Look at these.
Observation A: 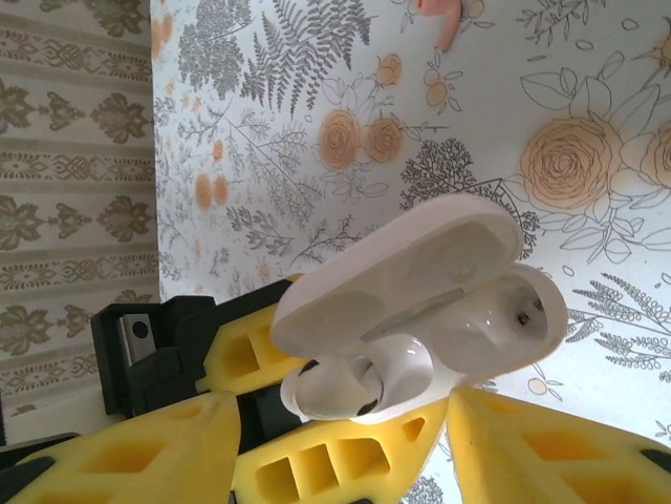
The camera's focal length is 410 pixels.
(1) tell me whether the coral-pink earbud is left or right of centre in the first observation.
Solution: right
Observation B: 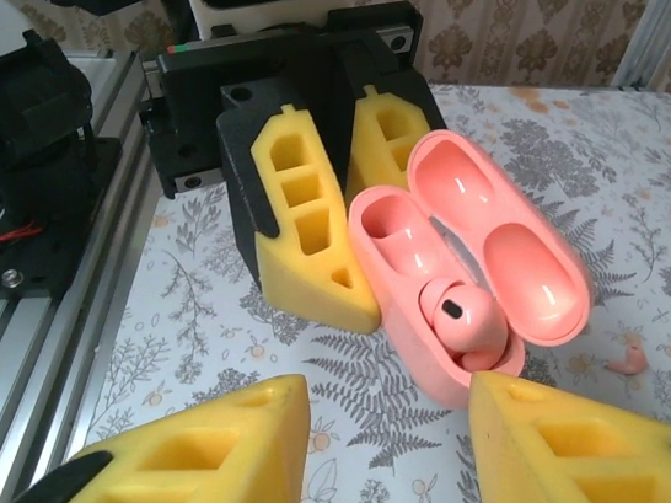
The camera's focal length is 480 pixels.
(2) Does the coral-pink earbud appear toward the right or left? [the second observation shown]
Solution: right
